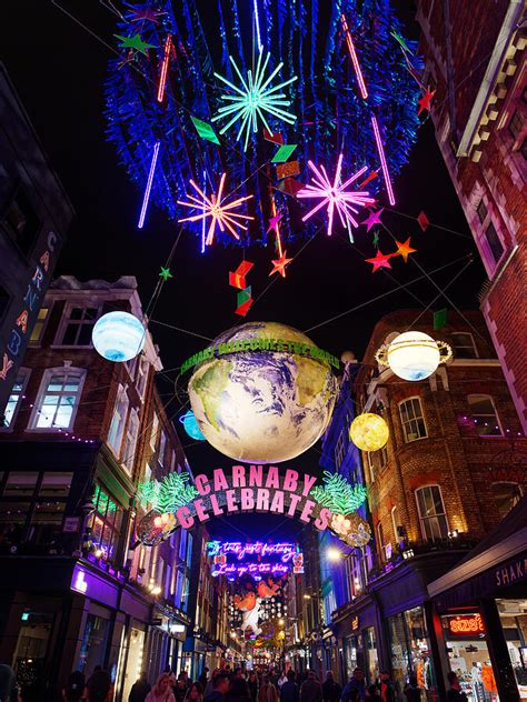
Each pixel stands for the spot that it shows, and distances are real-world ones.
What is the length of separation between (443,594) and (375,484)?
1097 centimetres

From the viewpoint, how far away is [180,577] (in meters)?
32.7

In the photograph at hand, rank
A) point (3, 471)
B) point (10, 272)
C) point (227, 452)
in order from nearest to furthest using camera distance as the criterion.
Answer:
point (227, 452), point (10, 272), point (3, 471)

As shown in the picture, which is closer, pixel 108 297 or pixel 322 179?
pixel 322 179

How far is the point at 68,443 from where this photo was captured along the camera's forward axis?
16516mm

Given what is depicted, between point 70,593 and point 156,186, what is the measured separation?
41.5 feet

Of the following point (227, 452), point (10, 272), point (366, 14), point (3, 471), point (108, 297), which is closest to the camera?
point (227, 452)

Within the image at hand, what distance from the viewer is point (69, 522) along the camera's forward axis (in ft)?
49.6

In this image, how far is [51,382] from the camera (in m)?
18.3

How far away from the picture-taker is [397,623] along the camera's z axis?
18.8 meters

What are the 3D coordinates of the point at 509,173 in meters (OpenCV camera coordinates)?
(5.65, -4.07, 10.40)

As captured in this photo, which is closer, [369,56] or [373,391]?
[369,56]

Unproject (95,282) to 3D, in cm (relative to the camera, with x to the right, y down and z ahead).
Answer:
(-765, -310, 2058)

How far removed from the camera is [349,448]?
27859mm

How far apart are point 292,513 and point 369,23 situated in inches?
583

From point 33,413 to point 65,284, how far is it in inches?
245

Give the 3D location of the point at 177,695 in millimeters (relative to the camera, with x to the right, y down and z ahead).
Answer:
(-2633, 10549, 13852)

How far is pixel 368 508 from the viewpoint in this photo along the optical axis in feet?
75.9

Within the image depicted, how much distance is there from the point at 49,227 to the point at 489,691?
64.5 ft

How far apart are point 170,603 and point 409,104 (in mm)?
29738

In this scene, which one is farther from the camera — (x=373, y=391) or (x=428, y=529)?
(x=373, y=391)

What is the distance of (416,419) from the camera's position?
19.3m

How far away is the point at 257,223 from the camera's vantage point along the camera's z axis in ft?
36.3
